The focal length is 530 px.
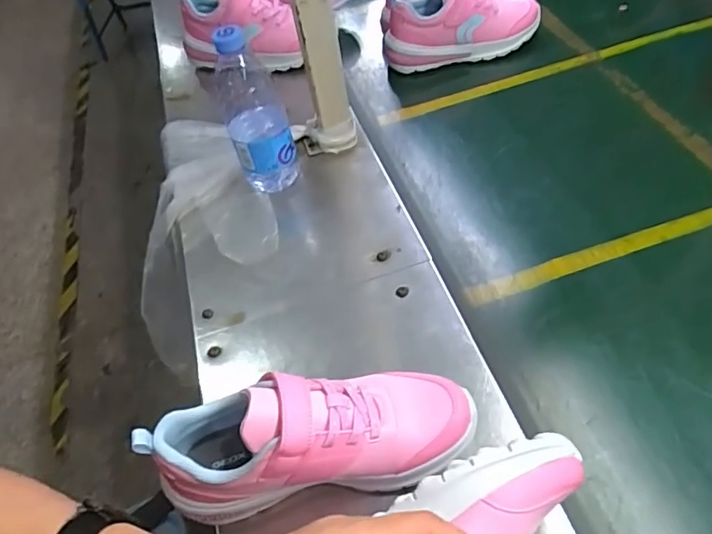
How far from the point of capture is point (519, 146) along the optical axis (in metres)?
0.756

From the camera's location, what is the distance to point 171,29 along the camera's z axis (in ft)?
3.925

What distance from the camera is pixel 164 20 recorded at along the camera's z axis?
121.3 cm

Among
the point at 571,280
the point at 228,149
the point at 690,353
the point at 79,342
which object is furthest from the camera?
the point at 79,342

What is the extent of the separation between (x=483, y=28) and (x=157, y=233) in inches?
23.98

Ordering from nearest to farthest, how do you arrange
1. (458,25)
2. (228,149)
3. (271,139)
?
(271,139) < (228,149) < (458,25)

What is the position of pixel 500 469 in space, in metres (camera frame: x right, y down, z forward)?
(0.094, 0.132, 0.342)

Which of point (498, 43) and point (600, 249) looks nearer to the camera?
point (600, 249)

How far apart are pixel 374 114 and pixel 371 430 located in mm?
563

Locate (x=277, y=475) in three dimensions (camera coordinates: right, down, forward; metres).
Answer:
(-0.056, 0.151, 0.384)

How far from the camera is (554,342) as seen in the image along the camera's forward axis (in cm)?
53.4

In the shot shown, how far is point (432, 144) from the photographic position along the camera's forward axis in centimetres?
77.4

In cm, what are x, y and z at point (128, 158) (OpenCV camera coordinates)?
(-83.6, -40.0, 200.4)

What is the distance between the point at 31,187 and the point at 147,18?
926 millimetres

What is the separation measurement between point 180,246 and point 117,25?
2.334m

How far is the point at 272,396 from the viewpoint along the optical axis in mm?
395

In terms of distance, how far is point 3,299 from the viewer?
1654 millimetres

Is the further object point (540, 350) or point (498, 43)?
point (498, 43)

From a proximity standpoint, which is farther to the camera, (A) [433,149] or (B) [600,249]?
(A) [433,149]

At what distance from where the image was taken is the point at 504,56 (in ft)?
2.936

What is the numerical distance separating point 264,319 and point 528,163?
1.353ft

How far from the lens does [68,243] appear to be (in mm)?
1763

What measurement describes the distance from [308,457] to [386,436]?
63mm
